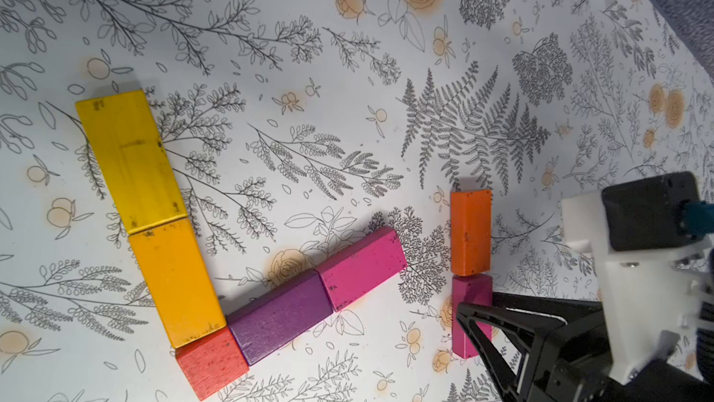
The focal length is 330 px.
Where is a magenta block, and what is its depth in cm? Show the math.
Position in the image: (366, 263)
Edge pixels: (326, 290), (399, 241)
Span in pixels = √((399 − 326)² + (290 − 241)²) = 88 px
True span ≈ 5.9 cm
Depth = focal length × true span / span in pixels = 330 × 5.9 / 88 = 22.1 cm
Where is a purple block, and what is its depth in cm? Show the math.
Position in the image: (288, 310)
Edge pixels: (237, 342), (325, 290)
Span in pixels = √((325 − 237)² + (342 − 290)²) = 102 px
True span ≈ 5.9 cm
Depth = focal length × true span / span in pixels = 330 × 5.9 / 102 = 19.1 cm
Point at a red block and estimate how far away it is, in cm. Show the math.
Position in the image: (210, 359)
Edge pixels: (199, 339), (226, 385)
Span in pixels = √((226 − 199)² + (385 − 339)²) = 53 px
True span ≈ 3.0 cm
Depth = focal length × true span / span in pixels = 330 × 3.0 / 53 = 18.7 cm
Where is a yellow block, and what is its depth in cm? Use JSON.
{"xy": [122, 133], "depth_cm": 15.4}
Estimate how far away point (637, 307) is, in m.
0.160
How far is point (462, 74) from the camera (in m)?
0.247
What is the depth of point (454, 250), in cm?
25.7
